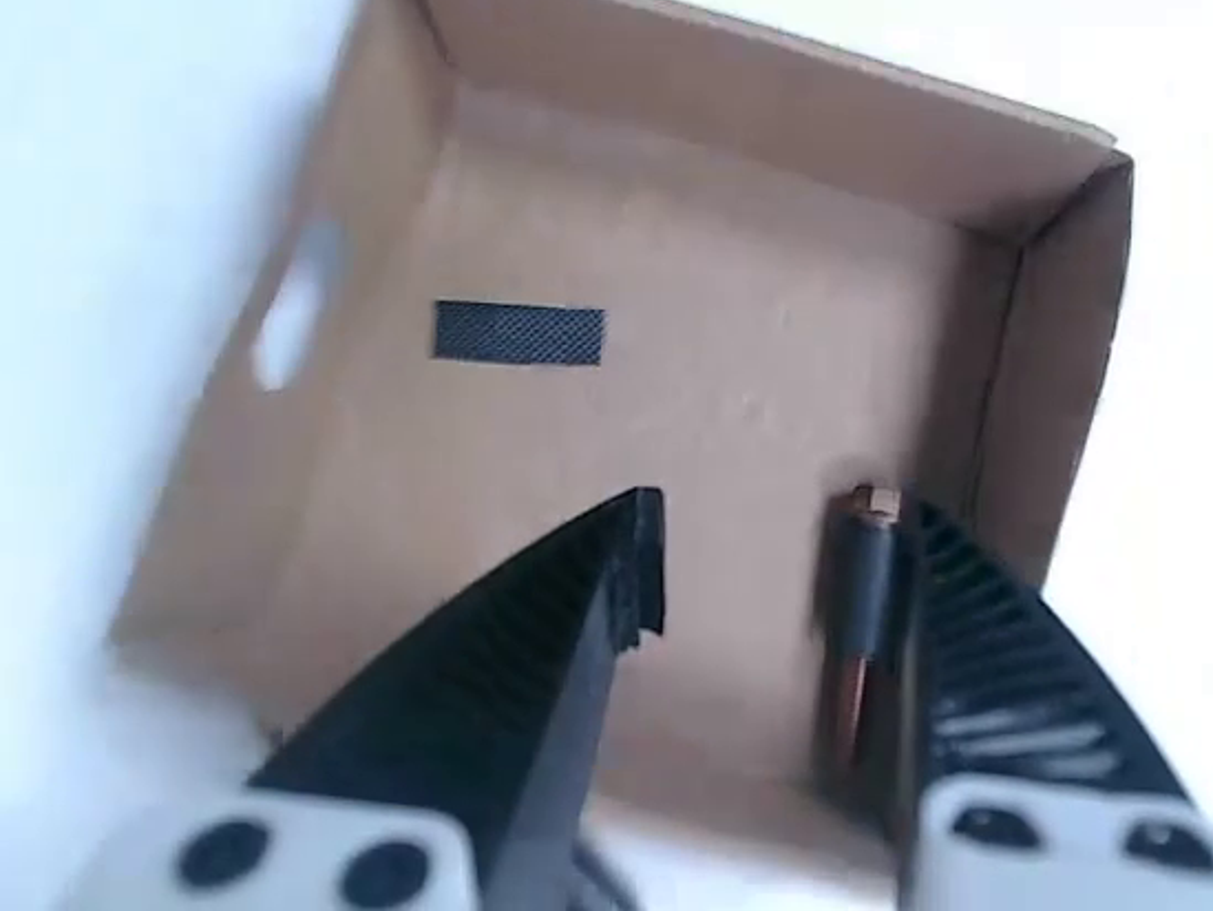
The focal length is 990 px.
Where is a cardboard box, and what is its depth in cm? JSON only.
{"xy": [851, 259], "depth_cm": 29.3}
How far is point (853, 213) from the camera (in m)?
0.29
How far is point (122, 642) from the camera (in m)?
0.23
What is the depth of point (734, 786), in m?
0.26
